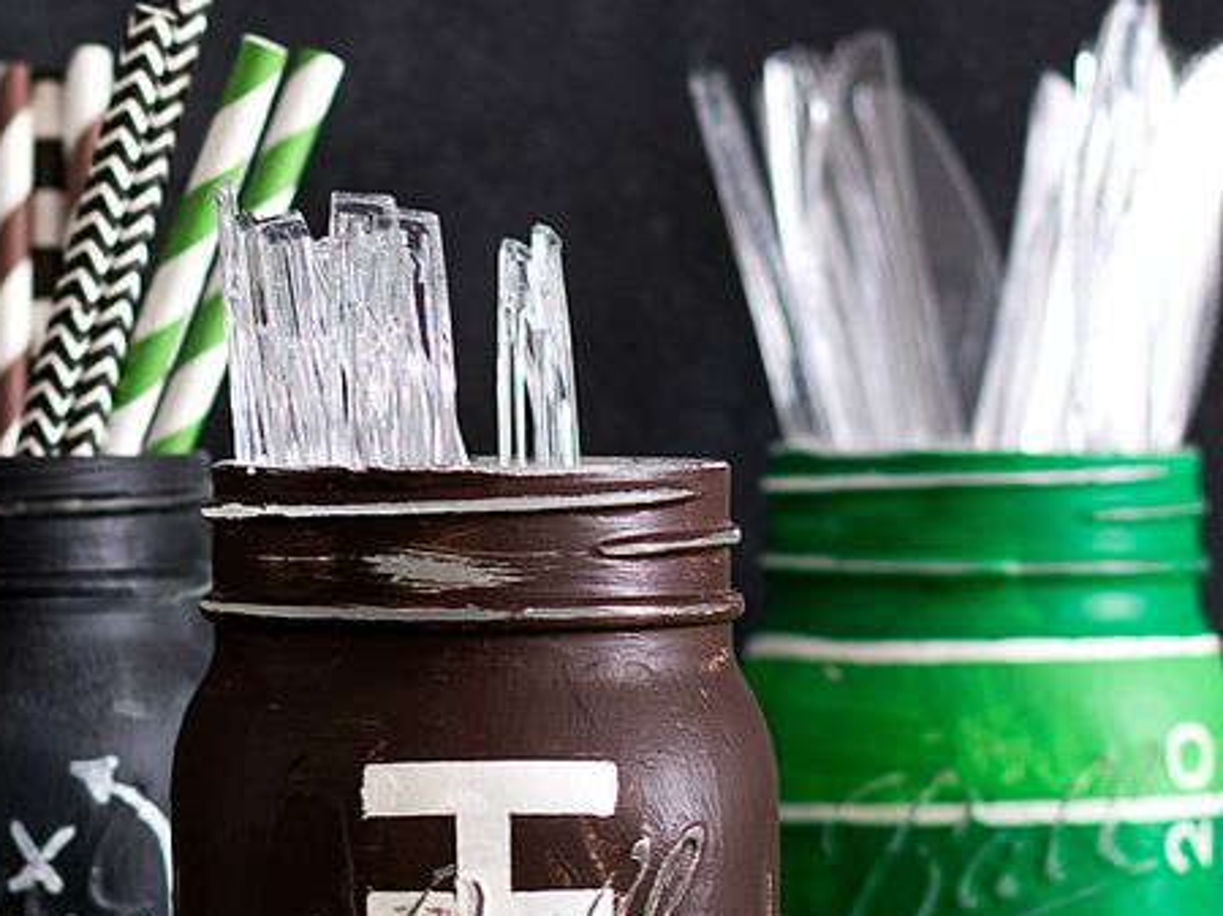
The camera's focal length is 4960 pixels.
- the black chevron straw seen at (x=99, y=226) span across (millimeters): 6
- depth at the black chevron straw seen at (x=99, y=226) (millimeters): 709
- the paper straw seen at (x=134, y=232) z-depth (millimeters): 716
